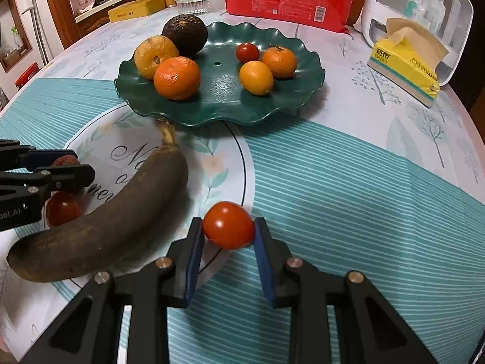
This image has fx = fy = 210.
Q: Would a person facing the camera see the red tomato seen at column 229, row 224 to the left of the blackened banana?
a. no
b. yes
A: b. yes
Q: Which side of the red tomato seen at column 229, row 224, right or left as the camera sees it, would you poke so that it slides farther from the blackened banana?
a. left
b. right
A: a. left
